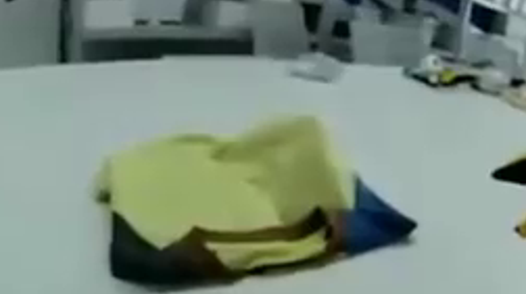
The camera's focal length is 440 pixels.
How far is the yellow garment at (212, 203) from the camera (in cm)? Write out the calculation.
True span ≈ 21.2 cm
Opposite edges: (123, 218), (352, 180)
Span in pixels = √((352 - 123)² + (218 - 180)²) = 232 px
Depth = focal length · true span / span in pixels = 440 · 21.2 / 232 = 40.2 cm
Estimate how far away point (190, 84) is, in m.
0.866
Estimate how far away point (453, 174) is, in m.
0.589
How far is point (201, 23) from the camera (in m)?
2.486
